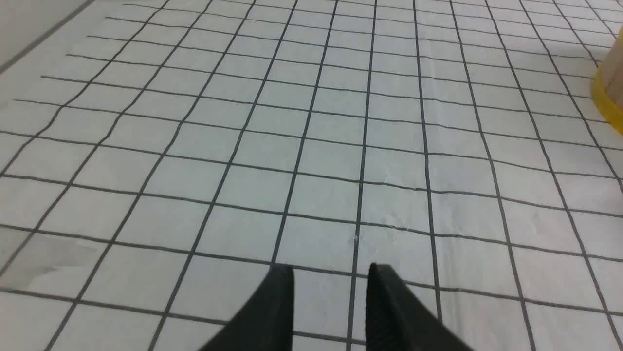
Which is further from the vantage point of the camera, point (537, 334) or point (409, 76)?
point (409, 76)

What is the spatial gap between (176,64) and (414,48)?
240 mm

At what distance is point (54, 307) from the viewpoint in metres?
0.224

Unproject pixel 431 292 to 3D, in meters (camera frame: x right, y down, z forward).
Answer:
(0.066, 0.063, 0.247)

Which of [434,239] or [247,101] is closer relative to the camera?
[434,239]

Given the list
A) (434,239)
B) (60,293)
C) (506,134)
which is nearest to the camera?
(60,293)

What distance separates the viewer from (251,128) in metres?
0.343

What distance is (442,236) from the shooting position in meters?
0.277

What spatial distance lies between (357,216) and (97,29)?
0.337 meters

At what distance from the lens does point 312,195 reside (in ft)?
0.969

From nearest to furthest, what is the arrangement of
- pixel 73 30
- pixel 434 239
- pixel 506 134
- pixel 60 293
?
pixel 60 293 < pixel 434 239 < pixel 506 134 < pixel 73 30

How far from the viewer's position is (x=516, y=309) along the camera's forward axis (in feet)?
0.796

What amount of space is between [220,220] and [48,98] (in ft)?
0.636

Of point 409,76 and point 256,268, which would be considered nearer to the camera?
point 256,268

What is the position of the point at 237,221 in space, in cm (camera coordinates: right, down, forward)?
(-4.8, 2.5, 27.3)

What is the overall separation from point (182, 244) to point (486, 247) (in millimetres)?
185

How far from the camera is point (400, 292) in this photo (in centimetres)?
9.8

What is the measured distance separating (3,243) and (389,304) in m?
0.248

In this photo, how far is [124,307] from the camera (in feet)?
0.743

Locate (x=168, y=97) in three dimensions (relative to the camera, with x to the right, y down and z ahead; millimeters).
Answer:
(-120, -69, 365)

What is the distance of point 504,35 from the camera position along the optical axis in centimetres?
50.2

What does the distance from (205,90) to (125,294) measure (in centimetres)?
19.9

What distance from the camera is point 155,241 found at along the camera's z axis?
0.258 metres
